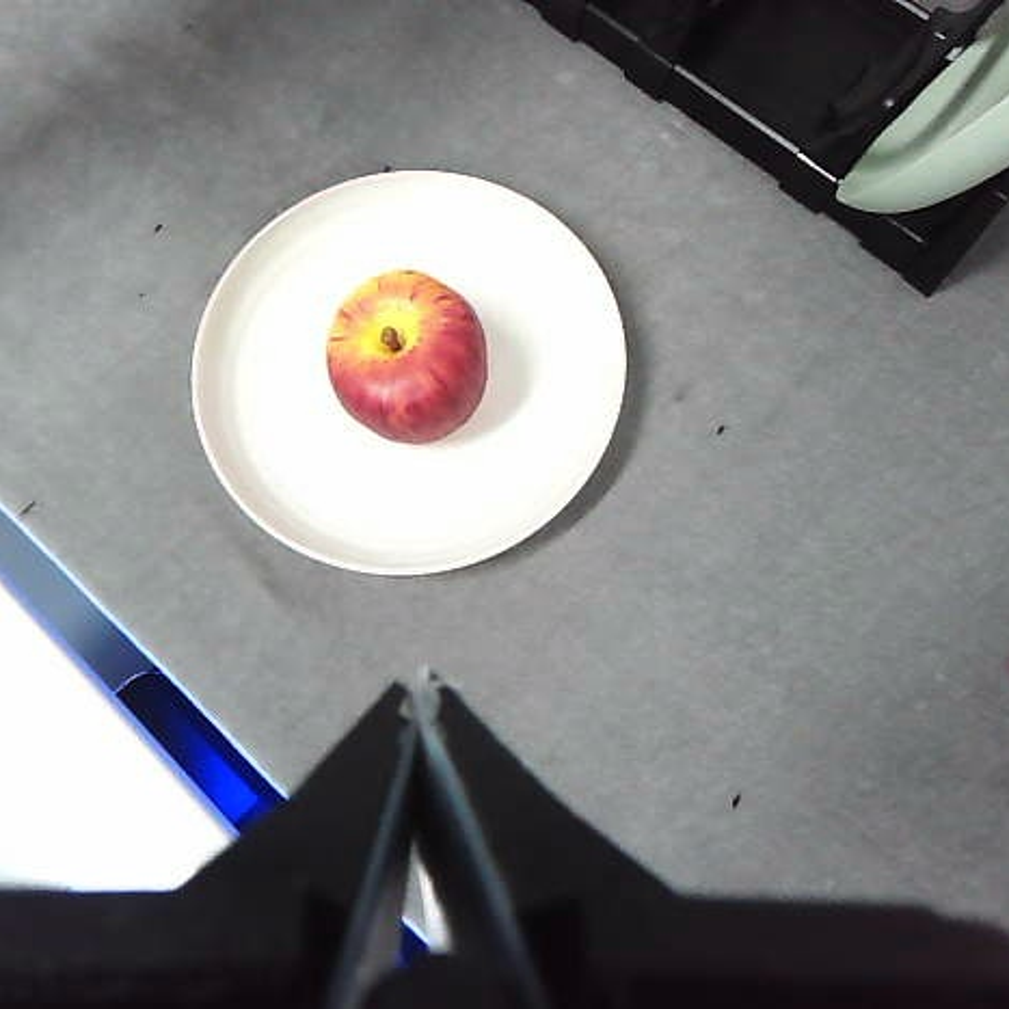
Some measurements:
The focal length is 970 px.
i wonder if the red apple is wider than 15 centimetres Nope
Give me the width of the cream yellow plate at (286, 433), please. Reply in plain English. Side to side, the width of the cream yellow plate at (286, 433) is about 20.2 centimetres.
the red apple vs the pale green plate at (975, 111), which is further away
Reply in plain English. Of the red apple and the pale green plate at (975, 111), the more remote from the camera is the red apple.
